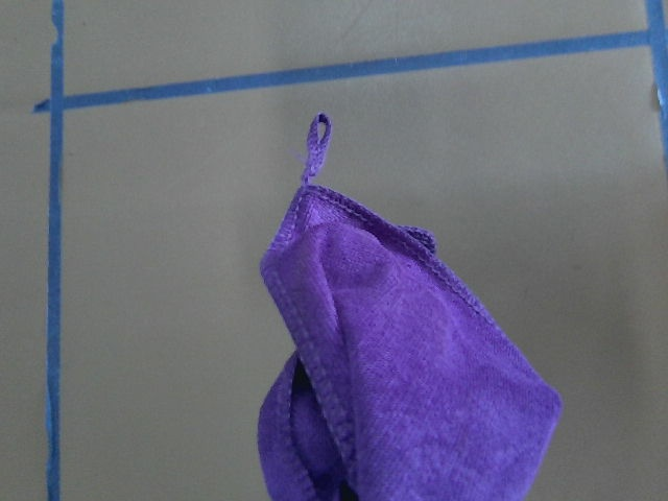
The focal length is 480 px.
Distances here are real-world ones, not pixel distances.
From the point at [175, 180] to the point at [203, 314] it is 0.094 metres.
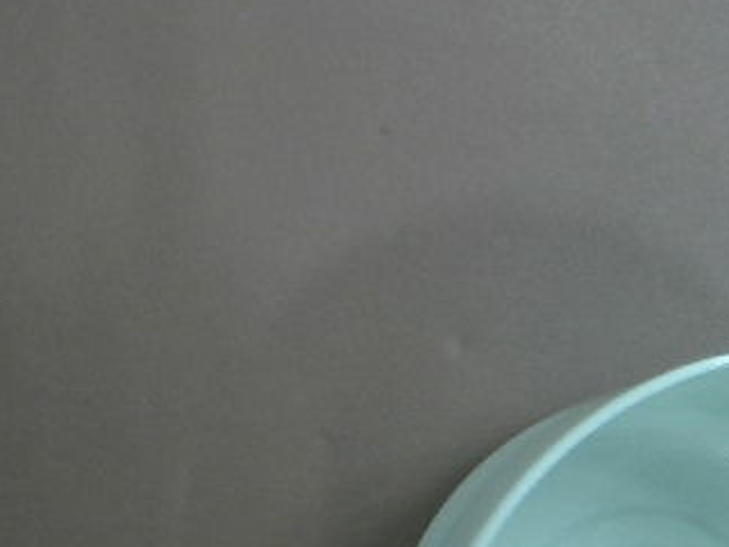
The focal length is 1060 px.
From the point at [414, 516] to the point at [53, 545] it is 0.061 metres.
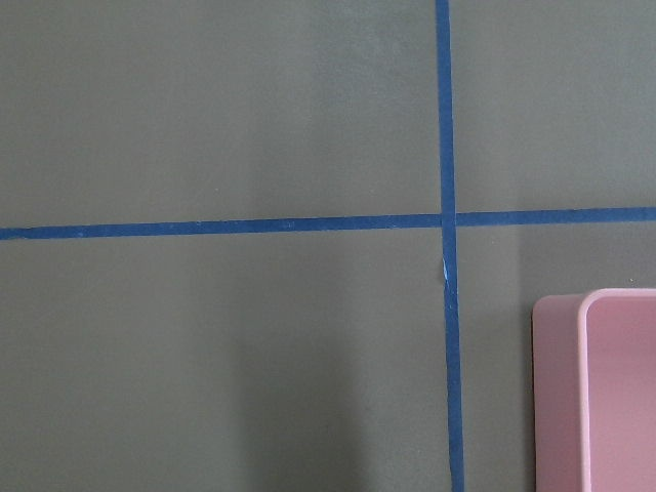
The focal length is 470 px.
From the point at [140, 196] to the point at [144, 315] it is 0.094 metres.
